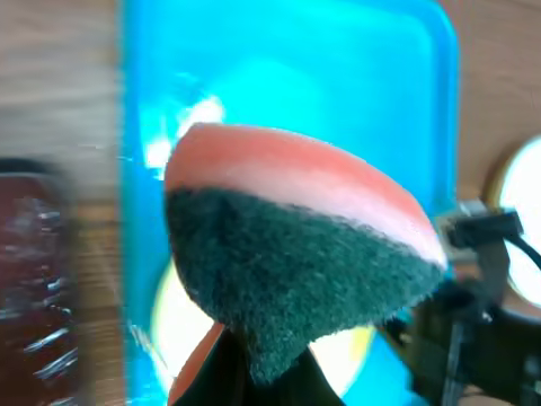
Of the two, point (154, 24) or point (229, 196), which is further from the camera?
point (154, 24)

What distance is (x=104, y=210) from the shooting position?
0.252m

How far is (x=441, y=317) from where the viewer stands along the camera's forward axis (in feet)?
0.777

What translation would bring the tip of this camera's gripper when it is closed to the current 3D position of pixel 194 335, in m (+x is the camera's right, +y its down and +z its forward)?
(-0.054, 0.067, 0.183)

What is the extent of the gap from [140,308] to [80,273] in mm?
48

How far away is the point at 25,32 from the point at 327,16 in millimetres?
229

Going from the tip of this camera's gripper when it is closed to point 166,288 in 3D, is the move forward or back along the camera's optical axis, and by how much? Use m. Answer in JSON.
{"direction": "forward", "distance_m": 0.174}

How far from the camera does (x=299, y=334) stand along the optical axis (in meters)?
0.072

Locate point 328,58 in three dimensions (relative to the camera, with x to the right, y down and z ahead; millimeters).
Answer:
(50, -125, 317)

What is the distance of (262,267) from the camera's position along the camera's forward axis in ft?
0.229

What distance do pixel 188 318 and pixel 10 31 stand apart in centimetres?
22.8

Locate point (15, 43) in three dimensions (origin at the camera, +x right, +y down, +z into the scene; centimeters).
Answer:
(-16.4, -10.3, 22.8)

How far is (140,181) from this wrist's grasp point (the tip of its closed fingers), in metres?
0.192

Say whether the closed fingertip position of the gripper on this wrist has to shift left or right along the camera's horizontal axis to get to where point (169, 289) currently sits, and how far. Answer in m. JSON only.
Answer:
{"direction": "left", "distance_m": 0.071}

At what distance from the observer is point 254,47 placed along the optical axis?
0.951 ft

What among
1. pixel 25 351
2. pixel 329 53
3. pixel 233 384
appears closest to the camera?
pixel 233 384

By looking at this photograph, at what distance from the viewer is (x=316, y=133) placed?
12.41 inches

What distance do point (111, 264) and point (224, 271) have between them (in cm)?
21.4

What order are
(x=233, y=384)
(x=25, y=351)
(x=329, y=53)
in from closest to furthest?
(x=233, y=384), (x=25, y=351), (x=329, y=53)

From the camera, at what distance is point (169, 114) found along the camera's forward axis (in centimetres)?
26.6

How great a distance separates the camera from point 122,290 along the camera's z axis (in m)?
0.258

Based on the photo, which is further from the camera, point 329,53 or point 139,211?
point 329,53

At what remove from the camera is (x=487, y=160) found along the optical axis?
0.403 meters

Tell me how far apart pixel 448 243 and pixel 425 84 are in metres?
0.185

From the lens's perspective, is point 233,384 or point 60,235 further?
point 60,235

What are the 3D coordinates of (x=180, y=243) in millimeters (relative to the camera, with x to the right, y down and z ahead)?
(-18, 8, 74)
